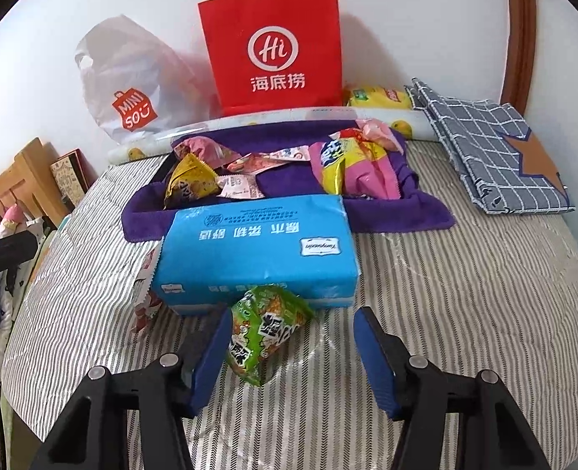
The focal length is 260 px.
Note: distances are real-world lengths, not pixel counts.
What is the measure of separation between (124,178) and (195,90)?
0.720 feet

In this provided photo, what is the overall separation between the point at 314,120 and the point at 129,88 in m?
0.346

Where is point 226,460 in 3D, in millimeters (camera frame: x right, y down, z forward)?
(-47, 162, 128)

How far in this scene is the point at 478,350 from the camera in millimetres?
157

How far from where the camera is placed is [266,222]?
198 millimetres

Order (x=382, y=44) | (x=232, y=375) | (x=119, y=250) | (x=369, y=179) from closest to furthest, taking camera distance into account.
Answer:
(x=232, y=375) < (x=369, y=179) < (x=119, y=250) < (x=382, y=44)

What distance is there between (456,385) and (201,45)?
64.0 centimetres

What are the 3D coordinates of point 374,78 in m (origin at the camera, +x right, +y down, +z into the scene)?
(0.188, -0.352, 0.473)

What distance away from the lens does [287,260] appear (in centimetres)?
17.4

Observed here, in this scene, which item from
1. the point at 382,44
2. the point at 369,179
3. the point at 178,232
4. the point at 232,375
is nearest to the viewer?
the point at 232,375

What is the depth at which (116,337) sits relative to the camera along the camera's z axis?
0.656 ft

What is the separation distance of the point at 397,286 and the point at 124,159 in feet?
1.760

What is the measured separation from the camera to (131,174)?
0.420 meters

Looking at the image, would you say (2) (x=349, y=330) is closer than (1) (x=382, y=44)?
Yes

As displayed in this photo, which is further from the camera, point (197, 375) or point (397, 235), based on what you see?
point (397, 235)

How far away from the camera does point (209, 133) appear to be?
39.8 centimetres

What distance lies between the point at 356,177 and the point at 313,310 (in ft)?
0.448

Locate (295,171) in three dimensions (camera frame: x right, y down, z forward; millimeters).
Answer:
(8, -86, 339)

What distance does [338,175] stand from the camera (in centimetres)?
25.3

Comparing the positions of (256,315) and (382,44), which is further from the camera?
(382,44)

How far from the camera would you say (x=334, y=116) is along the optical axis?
0.379m

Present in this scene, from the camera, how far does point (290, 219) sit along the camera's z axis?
198 millimetres

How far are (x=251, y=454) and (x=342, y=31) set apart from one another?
0.656 meters
